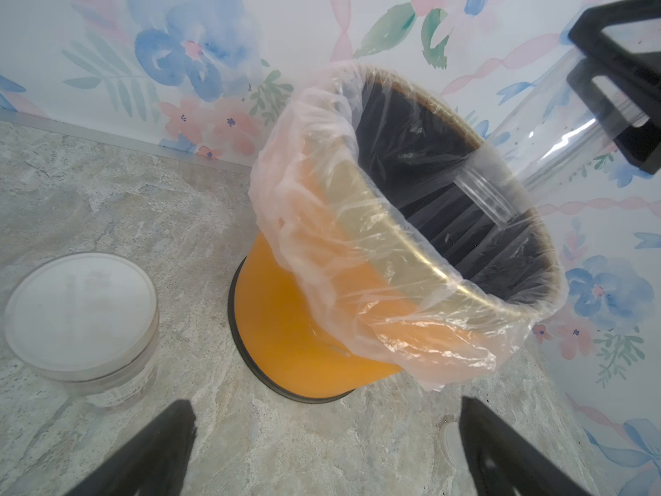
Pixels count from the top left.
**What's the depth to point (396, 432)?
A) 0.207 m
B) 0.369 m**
B

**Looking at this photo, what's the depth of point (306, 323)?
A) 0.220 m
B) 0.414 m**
A

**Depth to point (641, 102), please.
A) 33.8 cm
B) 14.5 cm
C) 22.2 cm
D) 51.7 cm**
B

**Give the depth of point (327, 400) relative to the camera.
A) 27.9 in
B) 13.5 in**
B

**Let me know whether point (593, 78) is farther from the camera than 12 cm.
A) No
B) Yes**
B

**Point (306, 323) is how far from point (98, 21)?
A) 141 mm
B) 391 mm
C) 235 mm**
B

